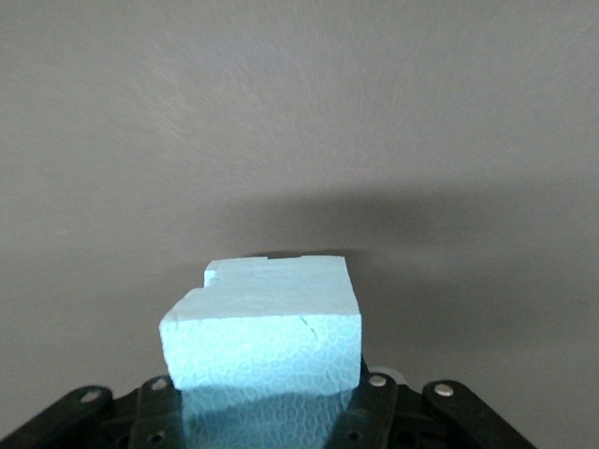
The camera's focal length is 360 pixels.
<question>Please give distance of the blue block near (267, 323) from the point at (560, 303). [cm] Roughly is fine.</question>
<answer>18</answer>
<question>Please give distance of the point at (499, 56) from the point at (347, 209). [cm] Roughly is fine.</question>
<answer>10</answer>
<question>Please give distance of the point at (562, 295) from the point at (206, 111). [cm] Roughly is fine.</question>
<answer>21</answer>
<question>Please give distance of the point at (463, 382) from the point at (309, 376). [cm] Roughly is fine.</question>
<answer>14</answer>
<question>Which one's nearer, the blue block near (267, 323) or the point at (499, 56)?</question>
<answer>blue block near (267, 323)</answer>
